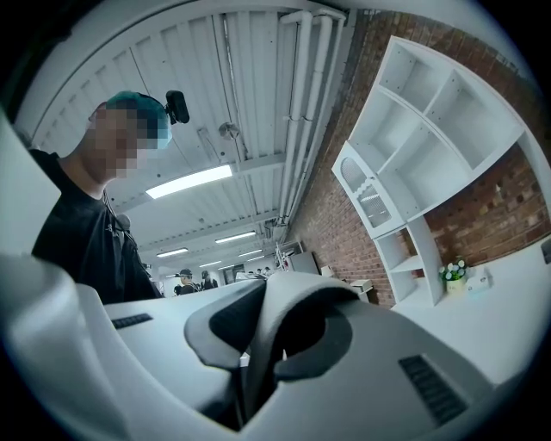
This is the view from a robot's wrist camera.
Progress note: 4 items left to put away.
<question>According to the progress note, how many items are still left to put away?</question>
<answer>4 items left</answer>
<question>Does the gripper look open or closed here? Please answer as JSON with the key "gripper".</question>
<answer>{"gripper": "open"}</answer>
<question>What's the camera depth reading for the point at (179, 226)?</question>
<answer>Looks like 3.04 m.</answer>
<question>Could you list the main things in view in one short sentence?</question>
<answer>I can see a person in a dark top, a white shelving unit, a brick wall, a small potted plant, ceiling lights and pipes, and part of a gripper.</answer>
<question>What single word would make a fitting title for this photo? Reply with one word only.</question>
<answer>Workshop</answer>
